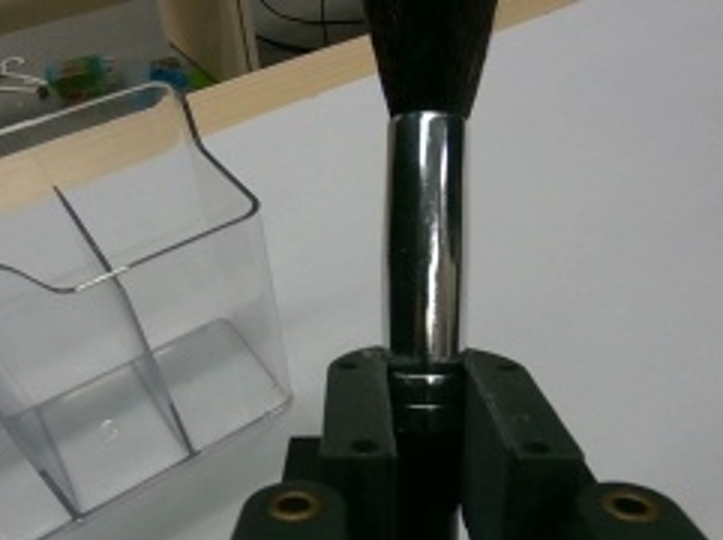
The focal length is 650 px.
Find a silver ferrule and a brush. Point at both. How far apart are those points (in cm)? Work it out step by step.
Silver ferrule: pixel (427, 133), depth ~ 8.1 cm
Brush: pixel (427, 34), depth ~ 8.6 cm
Difference in the image plane ~ 1.5 cm
Depth difference = 8.6 - 8.1 = 0.5 cm
Distance = sqrt(difference in the image plane**2 + depth difference**2) = sqrt(1.5**2 + 0.5**2) = 1.6 cm
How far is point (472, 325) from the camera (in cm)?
26.1
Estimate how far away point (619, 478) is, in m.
0.210
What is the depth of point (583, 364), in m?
0.244
